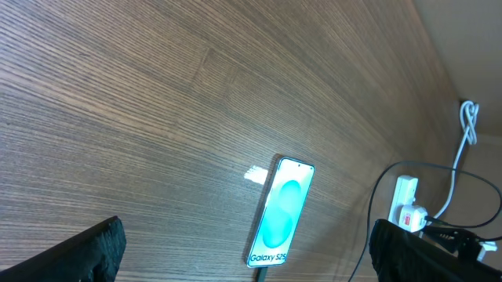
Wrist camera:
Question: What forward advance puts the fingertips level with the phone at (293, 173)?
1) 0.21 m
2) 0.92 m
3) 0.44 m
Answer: 1

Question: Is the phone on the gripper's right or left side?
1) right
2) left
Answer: 1

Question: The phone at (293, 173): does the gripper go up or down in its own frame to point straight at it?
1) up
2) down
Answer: 2

